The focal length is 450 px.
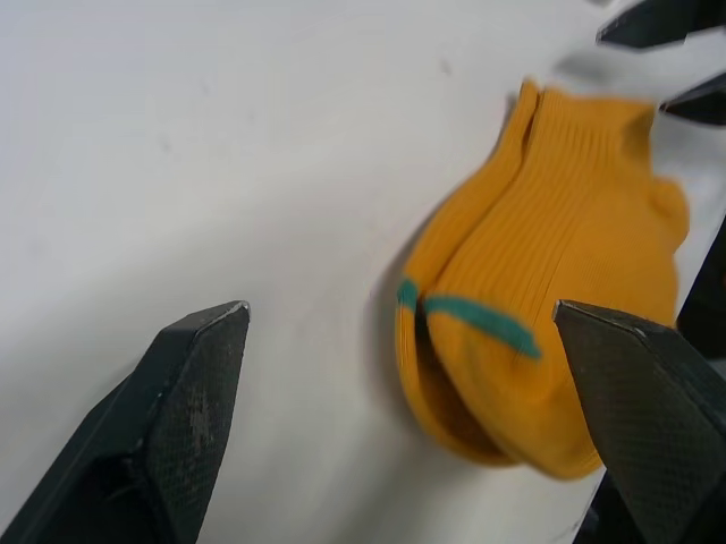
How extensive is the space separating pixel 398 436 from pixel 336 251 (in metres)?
0.06

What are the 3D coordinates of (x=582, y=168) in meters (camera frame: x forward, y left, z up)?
(0.203, -0.100, 0.046)

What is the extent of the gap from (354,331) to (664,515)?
79 millimetres

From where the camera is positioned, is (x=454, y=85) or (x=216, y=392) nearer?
(x=216, y=392)

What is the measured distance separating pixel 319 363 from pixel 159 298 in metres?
0.04

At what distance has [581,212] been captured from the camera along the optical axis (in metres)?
0.18

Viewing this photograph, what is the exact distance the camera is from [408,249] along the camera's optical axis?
15.0 centimetres

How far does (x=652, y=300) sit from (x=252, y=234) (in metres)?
0.15

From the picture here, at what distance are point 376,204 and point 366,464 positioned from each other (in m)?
0.08

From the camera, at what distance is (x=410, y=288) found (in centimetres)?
13.3

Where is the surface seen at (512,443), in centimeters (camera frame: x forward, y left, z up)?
(11.1, -3.7, -4.3)

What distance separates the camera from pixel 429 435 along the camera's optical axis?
0.12 meters

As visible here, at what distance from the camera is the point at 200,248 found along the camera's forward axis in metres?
0.12

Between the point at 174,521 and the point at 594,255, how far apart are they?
0.16 m

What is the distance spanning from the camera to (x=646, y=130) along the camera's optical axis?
0.773ft

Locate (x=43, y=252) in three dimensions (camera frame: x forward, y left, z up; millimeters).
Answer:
(103, 75, 4)

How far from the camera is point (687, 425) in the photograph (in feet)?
0.20

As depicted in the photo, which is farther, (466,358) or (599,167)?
(599,167)

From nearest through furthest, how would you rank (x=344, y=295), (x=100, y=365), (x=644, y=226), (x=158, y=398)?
(x=158, y=398) < (x=100, y=365) < (x=344, y=295) < (x=644, y=226)

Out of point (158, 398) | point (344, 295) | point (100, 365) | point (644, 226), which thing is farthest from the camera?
point (644, 226)

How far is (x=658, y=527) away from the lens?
2.63 inches

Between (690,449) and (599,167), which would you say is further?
(599,167)

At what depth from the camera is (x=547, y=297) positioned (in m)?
0.14
